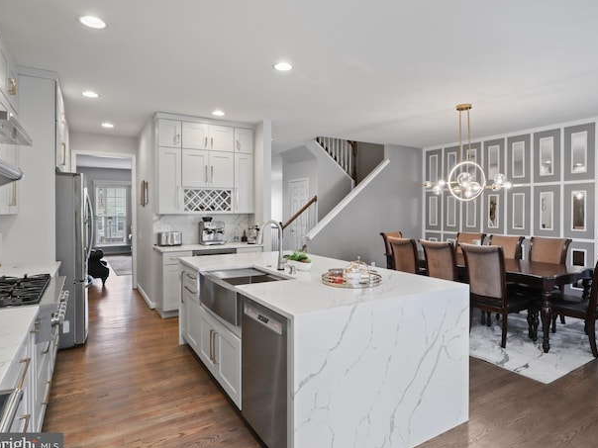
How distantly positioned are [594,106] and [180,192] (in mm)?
5308

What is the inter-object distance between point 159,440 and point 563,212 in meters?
5.92

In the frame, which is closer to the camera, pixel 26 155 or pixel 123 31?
pixel 123 31

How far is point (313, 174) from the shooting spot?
7.46 m

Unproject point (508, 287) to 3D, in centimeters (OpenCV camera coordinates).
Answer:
(244, 74, 432)

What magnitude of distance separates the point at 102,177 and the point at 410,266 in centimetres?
960

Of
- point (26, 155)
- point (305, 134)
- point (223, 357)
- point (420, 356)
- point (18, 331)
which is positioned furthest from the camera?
point (305, 134)

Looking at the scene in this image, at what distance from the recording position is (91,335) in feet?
13.5

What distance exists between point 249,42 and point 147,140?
124 inches

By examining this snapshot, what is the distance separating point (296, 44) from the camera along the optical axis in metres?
2.86

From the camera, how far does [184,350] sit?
3.64 m

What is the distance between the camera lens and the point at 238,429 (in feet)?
7.63

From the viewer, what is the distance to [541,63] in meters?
3.18

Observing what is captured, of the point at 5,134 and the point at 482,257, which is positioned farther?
the point at 482,257

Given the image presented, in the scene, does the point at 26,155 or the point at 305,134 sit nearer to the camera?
the point at 26,155

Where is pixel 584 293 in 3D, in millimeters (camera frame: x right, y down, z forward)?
(3133, 759, 4063)

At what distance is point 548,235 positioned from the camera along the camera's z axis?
5.65 metres

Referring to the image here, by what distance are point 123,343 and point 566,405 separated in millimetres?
3874

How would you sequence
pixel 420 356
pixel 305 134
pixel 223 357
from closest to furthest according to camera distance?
pixel 420 356 < pixel 223 357 < pixel 305 134

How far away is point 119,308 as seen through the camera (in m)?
5.29

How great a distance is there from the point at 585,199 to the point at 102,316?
6759mm

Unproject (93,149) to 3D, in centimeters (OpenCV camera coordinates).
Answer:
(-330, -120, 603)

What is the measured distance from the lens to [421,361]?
2137mm
